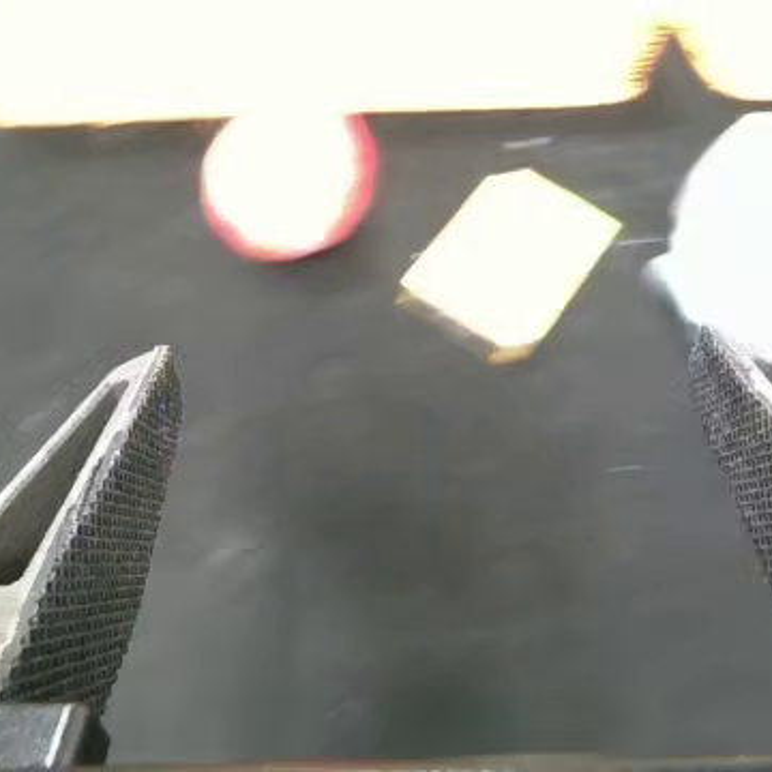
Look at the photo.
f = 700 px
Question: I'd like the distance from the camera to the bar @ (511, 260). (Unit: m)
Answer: The range from the camera to the bar @ (511, 260) is 0.377 metres.

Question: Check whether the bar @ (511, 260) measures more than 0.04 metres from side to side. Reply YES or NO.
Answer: YES

